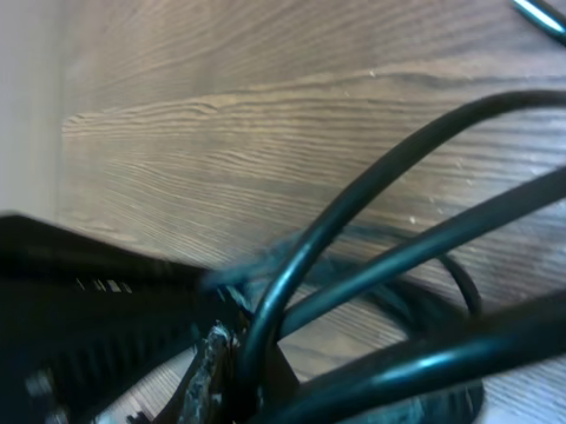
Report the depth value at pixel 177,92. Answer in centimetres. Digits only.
38.6
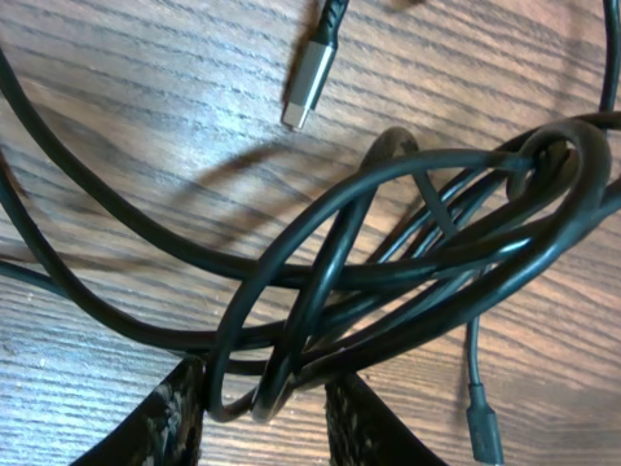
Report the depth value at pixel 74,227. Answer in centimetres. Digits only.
12.7
